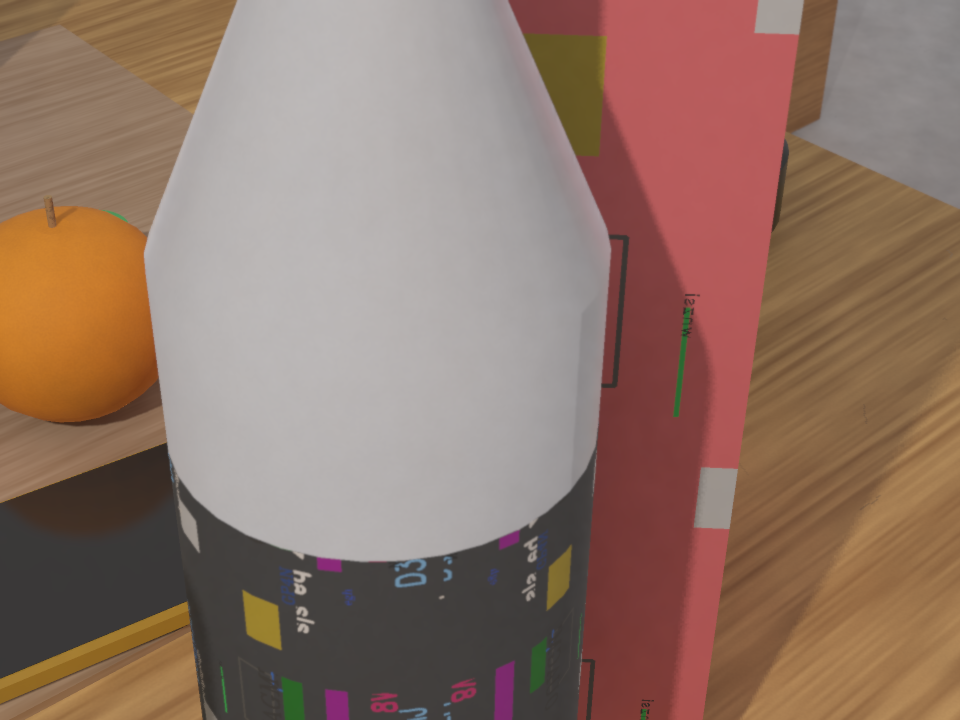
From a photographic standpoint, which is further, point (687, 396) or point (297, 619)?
point (687, 396)

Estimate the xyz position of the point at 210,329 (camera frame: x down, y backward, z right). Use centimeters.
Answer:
(-0.5, -23.7, -4.0)

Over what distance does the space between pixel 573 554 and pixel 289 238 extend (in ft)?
0.276

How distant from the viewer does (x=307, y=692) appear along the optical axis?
0.894 feet

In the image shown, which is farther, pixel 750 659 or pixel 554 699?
pixel 750 659

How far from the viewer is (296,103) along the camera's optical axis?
0.736ft

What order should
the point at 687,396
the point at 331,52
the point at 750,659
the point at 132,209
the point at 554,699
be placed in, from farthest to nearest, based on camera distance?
the point at 132,209
the point at 750,659
the point at 687,396
the point at 554,699
the point at 331,52

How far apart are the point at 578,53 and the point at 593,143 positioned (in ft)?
0.060

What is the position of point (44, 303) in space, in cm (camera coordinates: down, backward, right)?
(-1.7, -47.5, -13.0)

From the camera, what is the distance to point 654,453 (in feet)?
1.100

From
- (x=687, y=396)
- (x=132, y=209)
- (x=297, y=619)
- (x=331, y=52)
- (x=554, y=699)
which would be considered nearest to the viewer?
(x=331, y=52)

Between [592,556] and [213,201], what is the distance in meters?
0.150

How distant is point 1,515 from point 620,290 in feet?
0.776

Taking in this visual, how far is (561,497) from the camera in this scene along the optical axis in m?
0.265

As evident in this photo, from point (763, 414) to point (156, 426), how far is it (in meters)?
0.199

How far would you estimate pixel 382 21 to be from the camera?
8.67 inches

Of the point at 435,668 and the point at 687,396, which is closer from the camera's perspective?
the point at 435,668

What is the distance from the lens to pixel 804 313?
579mm

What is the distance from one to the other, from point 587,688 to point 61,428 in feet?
0.715

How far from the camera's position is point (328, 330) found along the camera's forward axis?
230mm

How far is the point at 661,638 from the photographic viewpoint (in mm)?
367

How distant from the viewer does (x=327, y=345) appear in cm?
23.0

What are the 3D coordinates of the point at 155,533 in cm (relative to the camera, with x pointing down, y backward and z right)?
(5.0, -46.2, -9.4)
